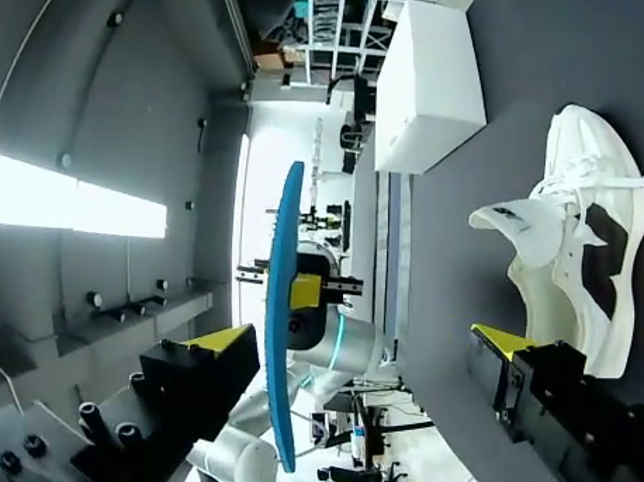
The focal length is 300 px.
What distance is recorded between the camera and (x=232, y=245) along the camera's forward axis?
4873 mm

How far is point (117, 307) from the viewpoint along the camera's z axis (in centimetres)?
280.0

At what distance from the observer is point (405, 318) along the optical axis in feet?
3.101

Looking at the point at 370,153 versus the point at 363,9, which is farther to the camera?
the point at 363,9

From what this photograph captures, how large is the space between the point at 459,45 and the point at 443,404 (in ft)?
2.597

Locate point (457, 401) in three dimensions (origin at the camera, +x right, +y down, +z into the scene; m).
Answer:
(0.271, 0.346, 0.509)

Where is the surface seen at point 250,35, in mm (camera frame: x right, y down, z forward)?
(-1345, -3424, 4045)

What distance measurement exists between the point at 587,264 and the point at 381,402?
265.1cm

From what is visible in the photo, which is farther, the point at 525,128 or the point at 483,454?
the point at 483,454

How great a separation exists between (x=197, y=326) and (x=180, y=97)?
3829 millimetres

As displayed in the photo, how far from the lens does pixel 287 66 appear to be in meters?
4.577

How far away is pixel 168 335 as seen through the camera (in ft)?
12.959

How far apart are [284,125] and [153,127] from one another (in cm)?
229.3

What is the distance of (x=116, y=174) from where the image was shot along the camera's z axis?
268.4 centimetres

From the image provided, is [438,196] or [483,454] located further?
[438,196]

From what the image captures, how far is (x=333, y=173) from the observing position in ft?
13.918

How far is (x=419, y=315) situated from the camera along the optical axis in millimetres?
801
